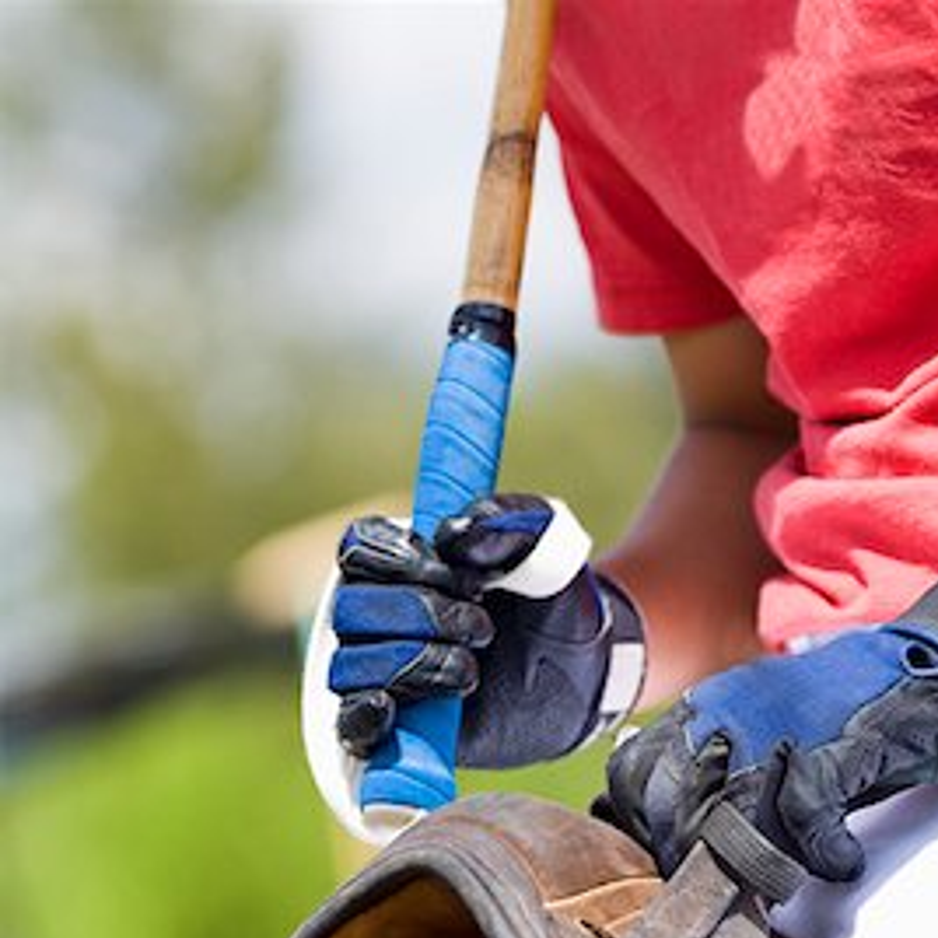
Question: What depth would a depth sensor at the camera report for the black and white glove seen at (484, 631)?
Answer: 1.46 metres

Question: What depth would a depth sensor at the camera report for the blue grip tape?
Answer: 1.47 metres

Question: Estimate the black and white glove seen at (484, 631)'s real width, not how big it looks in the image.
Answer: 0.11 metres

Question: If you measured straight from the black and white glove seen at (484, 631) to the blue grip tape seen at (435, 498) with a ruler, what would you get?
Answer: 0.06 metres

